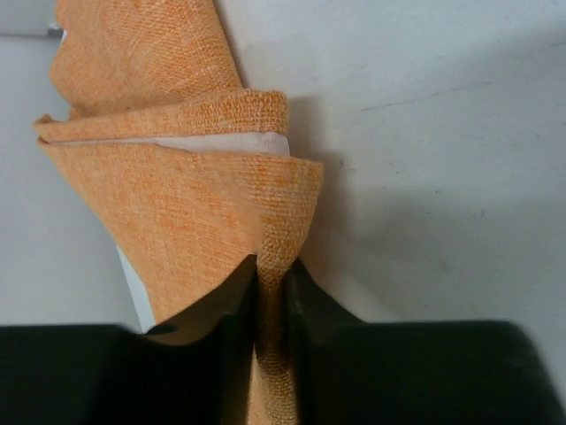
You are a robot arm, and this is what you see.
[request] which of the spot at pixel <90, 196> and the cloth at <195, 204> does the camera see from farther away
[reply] spot at pixel <90, 196>
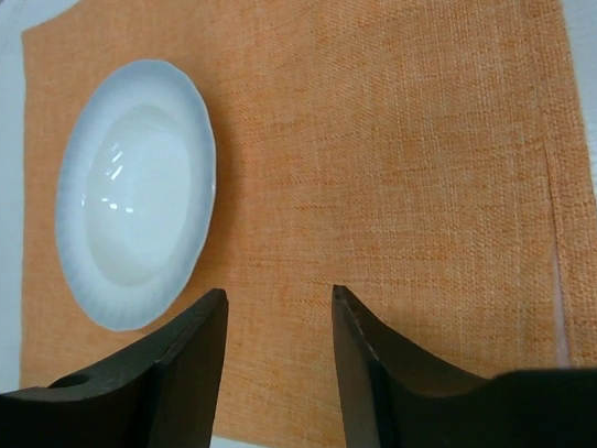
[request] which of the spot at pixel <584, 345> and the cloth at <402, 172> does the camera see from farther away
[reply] cloth at <402, 172>
